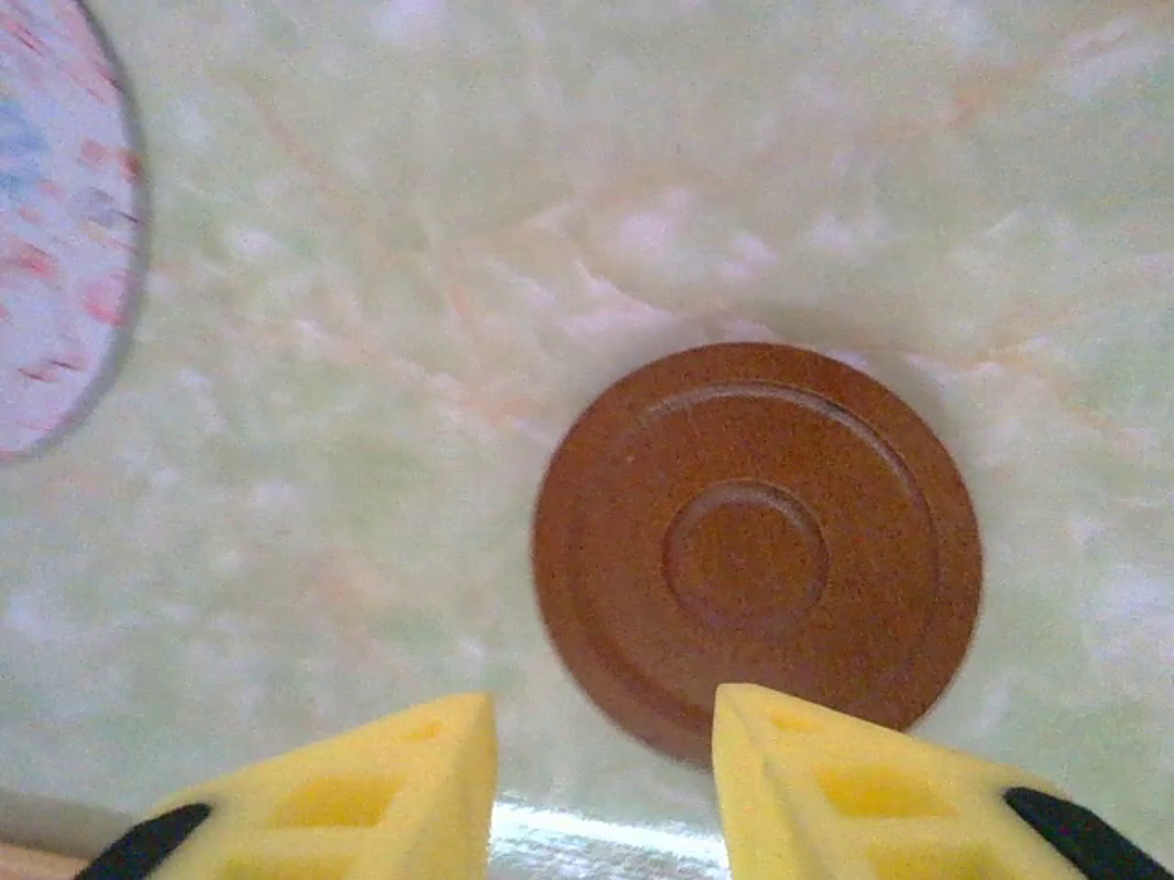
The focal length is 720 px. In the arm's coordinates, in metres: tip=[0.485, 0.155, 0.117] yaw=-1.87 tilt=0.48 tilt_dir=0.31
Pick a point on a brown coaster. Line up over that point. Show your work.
Brown coaster: pixel (756, 550)
Spot straight below the gripper: (708, 568)
Error right in the image ≈ 0.012 m
Error up in the image ≈ 0.005 m
Image right, in the arm's axes = (cos(yaw), sin(yaw)) = (cos(-1.87), sin(-1.87)) = (-0.295, -0.956)
Image up, in the arm's axes = (-sin(yaw), cos(yaw)) = (0.956, -0.295)
Move = error right × image right + error up × image up = 0.012 × (-0.295, -0.956) + 0.005 × (0.956, -0.295) = (0.001, -0.013) m
New position = tip + move = (0.485, 0.155) + (0.001, -0.013) = (0.486, 0.142) m
Distance to move = √(0.001² + (-0.013)²) = 0.013 m
Lined up before the move (within 0.02 m)? 0.013 < 0.02, so yes
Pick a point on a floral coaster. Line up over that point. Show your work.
Floral coaster: pixel (55, 239)
Spot straight below the gripper: (708, 568)
Error right in the image ≈ -0.215 m
Error up in the image ≈ 0.103 m
Image right, in the arm's axes = (cos(yaw), sin(yaw)) = (cos(-1.87), sin(-1.87)) = (-0.295, -0.956)
Image up, in the arm's axes = (-sin(yaw), cos(yaw)) = (0.956, -0.295)
Move = error right × image right + error up × image up = -0.215 × (-0.295, -0.956) + 0.103 × (0.956, -0.295) = (0.162, 0.175) m
New position = tip + move = (0.485, 0.155) + (0.162, 0.175) = (0.647, 0.330) m
Distance to move = √(0.162² + 0.175²) = 0.238 m
Lined up before the move (within 0.02 m)? 0.238 ≥ 0.02, so no
